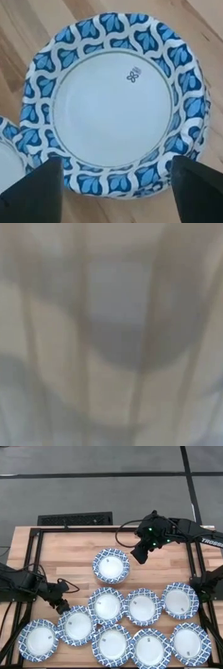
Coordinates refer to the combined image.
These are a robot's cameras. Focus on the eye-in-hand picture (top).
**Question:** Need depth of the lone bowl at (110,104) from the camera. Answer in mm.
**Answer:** 343 millimetres

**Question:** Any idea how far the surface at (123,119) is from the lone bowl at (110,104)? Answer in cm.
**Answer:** 2.3 centimetres

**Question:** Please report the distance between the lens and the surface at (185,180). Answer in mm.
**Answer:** 93 millimetres

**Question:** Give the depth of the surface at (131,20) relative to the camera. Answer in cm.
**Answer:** 31.6 centimetres

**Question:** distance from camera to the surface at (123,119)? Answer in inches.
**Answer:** 13.3 inches

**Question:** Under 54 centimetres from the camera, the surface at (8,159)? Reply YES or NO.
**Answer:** YES

